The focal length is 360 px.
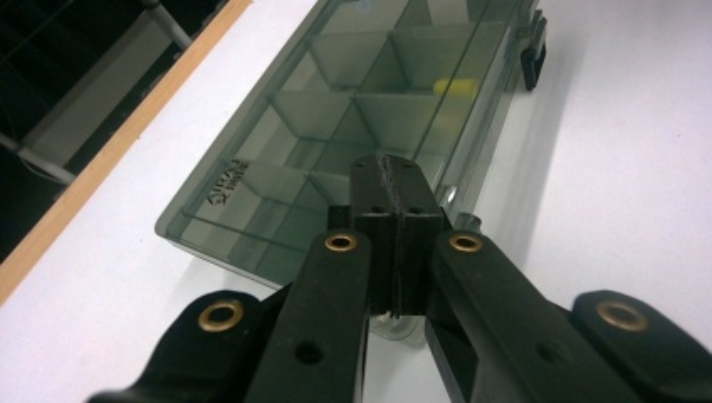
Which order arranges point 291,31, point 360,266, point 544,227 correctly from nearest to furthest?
point 360,266, point 544,227, point 291,31

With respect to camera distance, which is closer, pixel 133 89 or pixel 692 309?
pixel 692 309

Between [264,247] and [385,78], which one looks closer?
[264,247]

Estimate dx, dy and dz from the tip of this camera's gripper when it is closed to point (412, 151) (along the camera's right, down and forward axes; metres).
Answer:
(0.020, -0.032, 0.078)

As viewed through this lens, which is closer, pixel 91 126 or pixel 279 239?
pixel 279 239

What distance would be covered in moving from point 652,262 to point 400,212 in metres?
0.108

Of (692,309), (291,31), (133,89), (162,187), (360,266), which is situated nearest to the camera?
(360,266)

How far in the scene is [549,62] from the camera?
0.652 feet

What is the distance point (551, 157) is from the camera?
169 mm

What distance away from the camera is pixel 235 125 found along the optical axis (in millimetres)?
203

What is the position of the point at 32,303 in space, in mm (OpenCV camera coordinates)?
(-232, 74, 260)

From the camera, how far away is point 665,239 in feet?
0.438

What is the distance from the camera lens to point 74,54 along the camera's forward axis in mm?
1507

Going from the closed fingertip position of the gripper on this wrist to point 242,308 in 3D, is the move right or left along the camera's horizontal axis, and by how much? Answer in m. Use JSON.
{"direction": "left", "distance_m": 0.030}

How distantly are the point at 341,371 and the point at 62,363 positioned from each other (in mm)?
252

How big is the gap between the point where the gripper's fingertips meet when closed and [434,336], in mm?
39

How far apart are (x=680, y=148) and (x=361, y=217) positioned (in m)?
0.149

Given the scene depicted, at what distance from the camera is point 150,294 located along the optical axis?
0.220 metres

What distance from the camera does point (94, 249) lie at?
26.6 cm

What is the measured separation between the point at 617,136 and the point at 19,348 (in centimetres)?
37.0

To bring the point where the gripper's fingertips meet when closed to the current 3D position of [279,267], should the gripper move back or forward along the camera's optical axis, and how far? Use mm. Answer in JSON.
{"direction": "forward", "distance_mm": 24}

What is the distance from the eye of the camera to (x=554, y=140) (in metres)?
0.172

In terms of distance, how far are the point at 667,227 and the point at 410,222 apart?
0.115 m

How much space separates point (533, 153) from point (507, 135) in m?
0.017

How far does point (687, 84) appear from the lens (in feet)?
0.533

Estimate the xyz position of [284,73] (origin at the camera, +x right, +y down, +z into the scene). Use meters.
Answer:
(-0.043, -0.078, 0.222)

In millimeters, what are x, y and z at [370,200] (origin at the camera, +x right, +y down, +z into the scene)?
(4, 0, 94)
